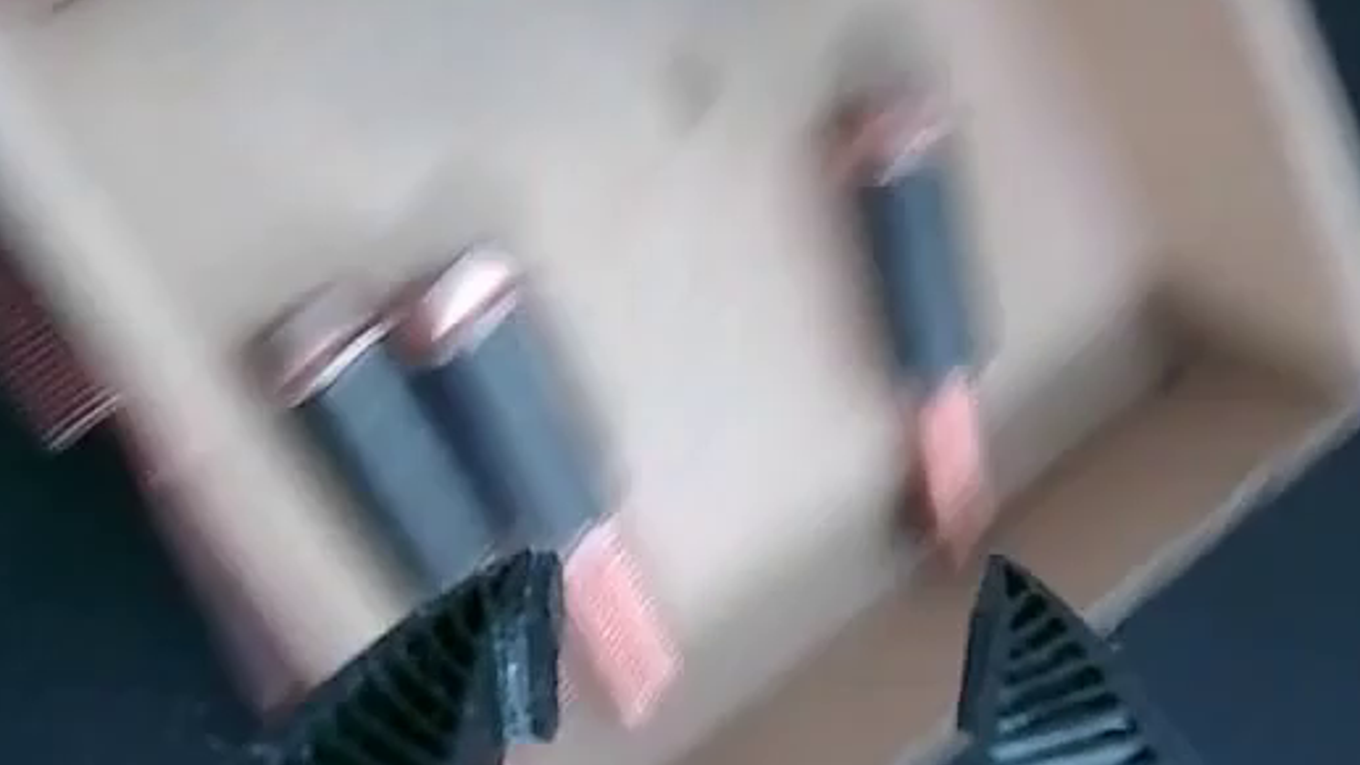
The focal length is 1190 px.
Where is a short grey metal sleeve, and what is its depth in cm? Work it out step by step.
Location: (388, 448)
Opposite edges: (358, 501), (446, 443)
Size in the image = sqrt((446 - 358)^2 + (501 - 443)^2) = 105 px
Real size: about 1.6 cm
Distance from the camera = focal length * real size / size in the image = 1190 * 1.6 / 105 = 18.1 cm
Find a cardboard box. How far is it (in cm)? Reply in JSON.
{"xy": [217, 24], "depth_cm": 17.6}
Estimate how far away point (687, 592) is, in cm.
20.7
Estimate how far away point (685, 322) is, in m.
0.20
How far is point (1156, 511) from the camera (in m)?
0.21
